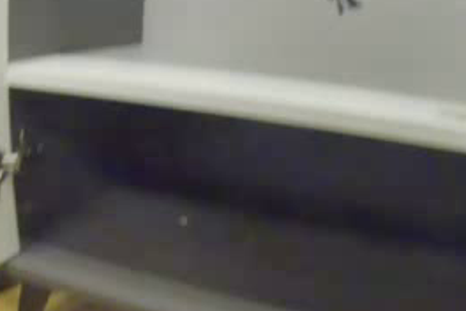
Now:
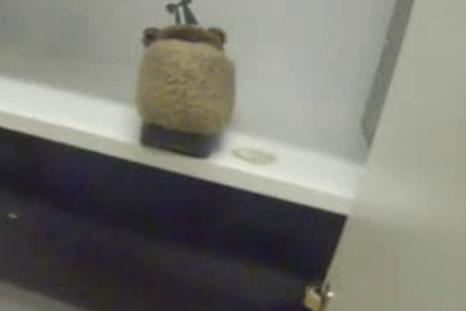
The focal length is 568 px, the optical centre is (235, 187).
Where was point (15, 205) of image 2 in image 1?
[188, 209]
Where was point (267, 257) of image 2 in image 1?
out of view
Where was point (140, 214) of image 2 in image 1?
[323, 212]
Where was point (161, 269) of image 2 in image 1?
[354, 264]
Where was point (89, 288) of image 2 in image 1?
[280, 286]
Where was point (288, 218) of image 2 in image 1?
out of view
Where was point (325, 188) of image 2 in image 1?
out of view
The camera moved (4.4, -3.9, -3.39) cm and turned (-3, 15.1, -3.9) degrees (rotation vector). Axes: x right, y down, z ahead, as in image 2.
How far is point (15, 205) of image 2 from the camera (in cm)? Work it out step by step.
In image 1: (188, 209)
Lens distortion: too large to triangulate
Estimated depth ≈ 65.9 cm
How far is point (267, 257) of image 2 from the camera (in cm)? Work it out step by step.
In image 1: out of view, so can't triangulate
Estimated depth ≈ 67.4 cm
